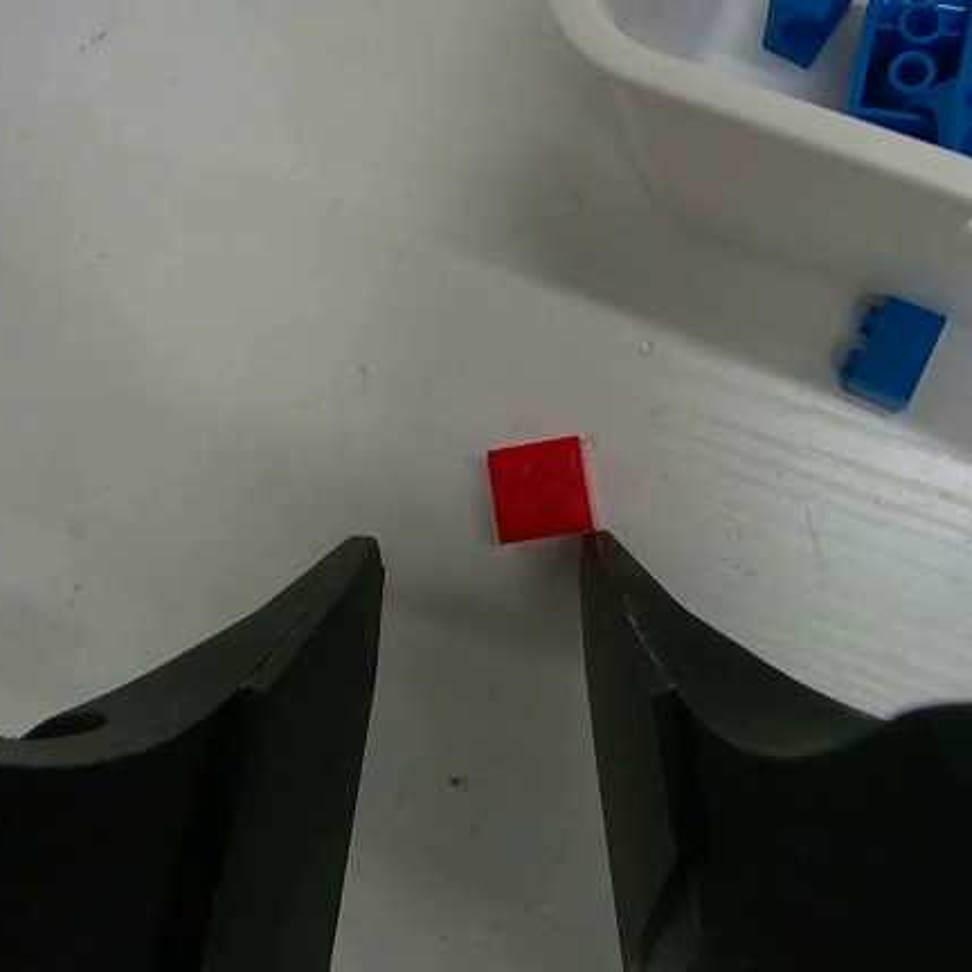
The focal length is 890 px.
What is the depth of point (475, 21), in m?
0.16
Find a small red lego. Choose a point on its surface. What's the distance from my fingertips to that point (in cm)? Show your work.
Where the fingertips would meet: pixel (479, 553), depth ≈ 14.9 cm
Small red lego: pixel (538, 478), depth ≈ 14.8 cm
Ahead = object depth − fingertip depth = 14.8 − 14.9 = -0.1 cm
Right of the fingertips ≈ 1.0 cm
Down from the fingertips ≈ -1.3 cm
Straight-line distance = √(ahead² + right² + down²) = √((-0.1)² + 1.0² + (-1.3)²) = 1.6 cm
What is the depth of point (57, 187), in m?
0.18
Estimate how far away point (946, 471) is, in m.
0.14
